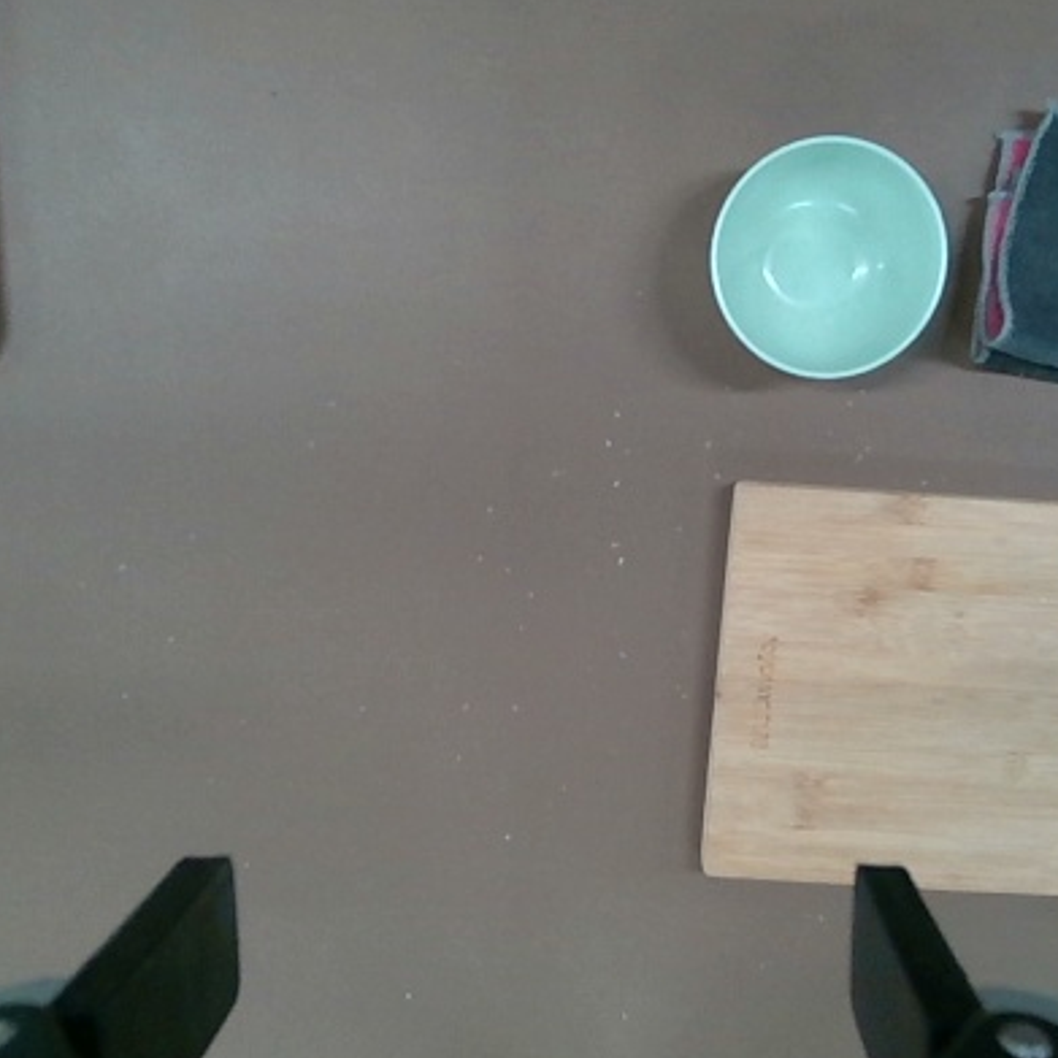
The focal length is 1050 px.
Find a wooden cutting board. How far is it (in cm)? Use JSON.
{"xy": [921, 658], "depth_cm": 60.0}
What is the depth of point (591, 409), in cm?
59.0
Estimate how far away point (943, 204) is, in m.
0.572
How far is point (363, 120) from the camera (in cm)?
56.3
